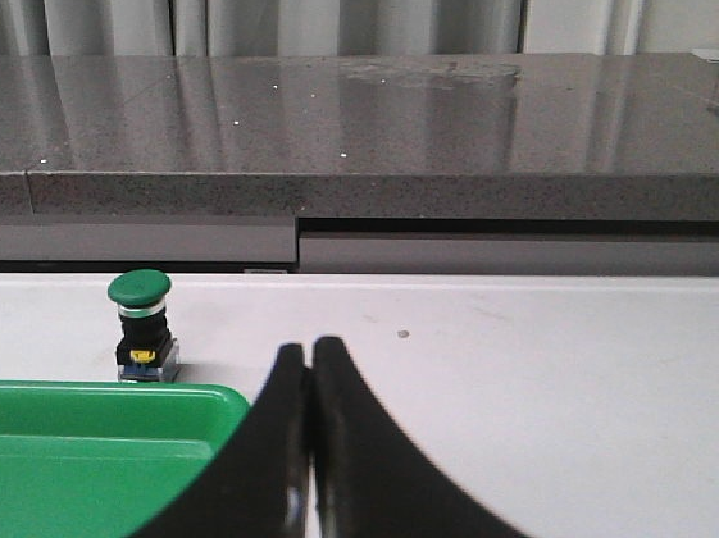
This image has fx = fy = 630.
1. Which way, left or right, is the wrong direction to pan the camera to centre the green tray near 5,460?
Right
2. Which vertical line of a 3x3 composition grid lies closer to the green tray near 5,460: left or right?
Left
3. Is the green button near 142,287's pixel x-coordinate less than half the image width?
Yes
